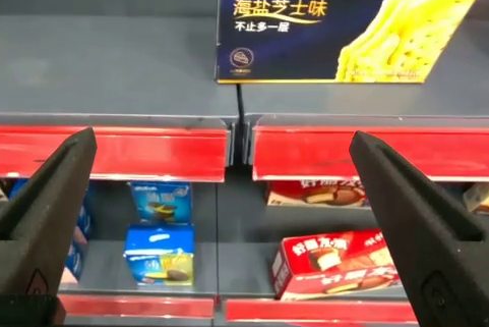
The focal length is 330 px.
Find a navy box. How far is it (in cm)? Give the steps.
Position in the image: (346, 23)
Endpoints: (217, 25), (460, 25)
Size in the image = 460 - 217 = 243 px
Actual size ≈ 15.6 cm
Distance from the camera = focal length × actual size / size in the image = 330 × 15.6 / 243 = 21.2 cm
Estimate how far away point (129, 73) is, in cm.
26.5
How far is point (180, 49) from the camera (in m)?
0.283
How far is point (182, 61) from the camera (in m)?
0.273
